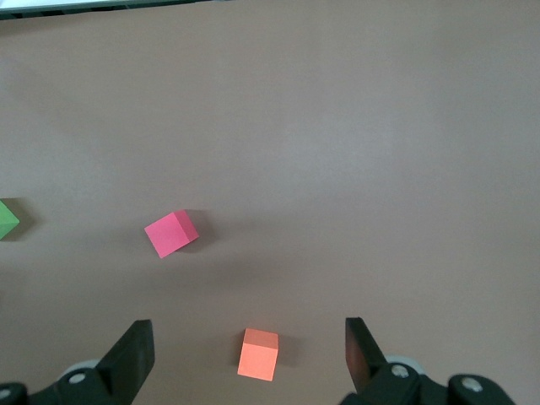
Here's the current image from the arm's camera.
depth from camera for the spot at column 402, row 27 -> about 0.572 m
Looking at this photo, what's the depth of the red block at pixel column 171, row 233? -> about 0.543 m
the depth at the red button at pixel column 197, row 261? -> I can't spot any red button.
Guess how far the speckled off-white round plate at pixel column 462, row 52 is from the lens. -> I'd need a view that shows the speckled off-white round plate, and this one doesn't.
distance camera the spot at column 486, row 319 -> about 0.604 m
